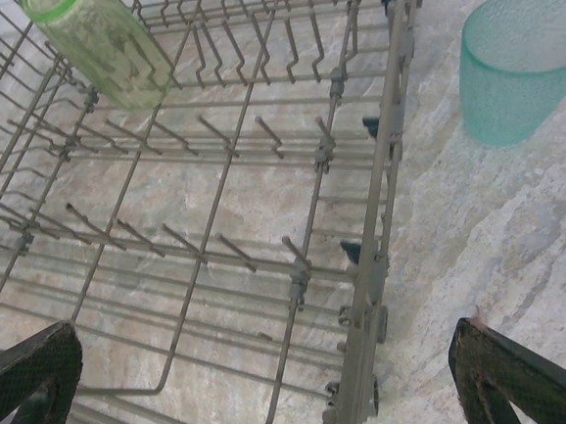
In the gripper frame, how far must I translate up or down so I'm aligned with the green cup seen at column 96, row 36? Up by 5.7 centimeters.
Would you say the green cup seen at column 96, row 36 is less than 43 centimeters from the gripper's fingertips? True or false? True.
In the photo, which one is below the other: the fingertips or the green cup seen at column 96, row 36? The fingertips.
